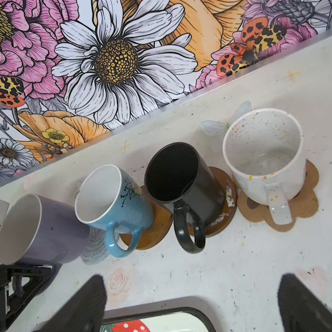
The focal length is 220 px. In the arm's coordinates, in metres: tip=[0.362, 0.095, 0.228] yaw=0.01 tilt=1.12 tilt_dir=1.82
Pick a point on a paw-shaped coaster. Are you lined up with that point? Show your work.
Paw-shaped coaster: pixel (308, 203)
Going straight down, the gripper lands at: (271, 308)
Offset right in the picture ≈ 0.068 m
Offset up in the picture ≈ 0.107 m
Picture right, in the arm's axes = (cos(yaw), sin(yaw)) = (cos(0.01), sin(0.01)) = (1.000, 0.010)
Picture up, in the arm's axes = (-sin(yaw), cos(yaw)) = (-0.010, 1.000)
Move = offset right * picture right + offset up * picture up = 0.068 * (1.000, 0.010) + 0.107 * (-0.010, 1.000) = (0.067, 0.108) m
New position = tip + move = (0.362, 0.095) + (0.067, 0.108) = (0.429, 0.203) m
Length of the move = sqrt(0.067^2 + 0.108^2) = 0.127 m
Lined up (within 0.02 m)? 0.127 >= 0.02, so no
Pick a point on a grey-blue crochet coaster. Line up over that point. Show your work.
Grey-blue crochet coaster: pixel (92, 251)
Going straight down, the gripper lands at: (271, 308)
Offset right in the picture ≈ -0.300 m
Offset up in the picture ≈ 0.090 m
Picture right, in the arm's axes = (cos(yaw), sin(yaw)) = (cos(0.01), sin(0.01)) = (1.000, 0.010)
Picture up, in the arm's axes = (-sin(yaw), cos(yaw)) = (-0.010, 1.000)
Move = offset right * picture right + offset up * picture up = -0.300 * (1.000, 0.010) + 0.090 * (-0.010, 1.000) = (-0.301, 0.087) m
New position = tip + move = (0.362, 0.095) + (-0.301, 0.087) = (0.061, 0.182) m
Length of the move = sqrt((-0.301)^2 + 0.087^2) = 0.313 m
Already lined up (within 0.02 m)? 0.313 >= 0.02, so no
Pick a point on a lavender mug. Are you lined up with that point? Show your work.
Lavender mug: pixel (43, 230)
Going straight down, the gripper lands at: (271, 308)
Offset right in the picture ≈ -0.254 m
Offset up in the picture ≈ 0.083 m
Picture right, in the arm's axes = (cos(yaw), sin(yaw)) = (cos(0.01), sin(0.01)) = (1.000, 0.010)
Picture up, in the arm's axes = (-sin(yaw), cos(yaw)) = (-0.010, 1.000)
Move = offset right * picture right + offset up * picture up = -0.254 * (1.000, 0.010) + 0.083 * (-0.010, 1.000) = (-0.255, 0.080) m
New position = tip + move = (0.362, 0.095) + (-0.255, 0.080) = (0.107, 0.175) m
Length of the move = sqrt((-0.255)^2 + 0.080^2) = 0.267 m
Lined up (within 0.02 m)? 0.267 >= 0.02, so no
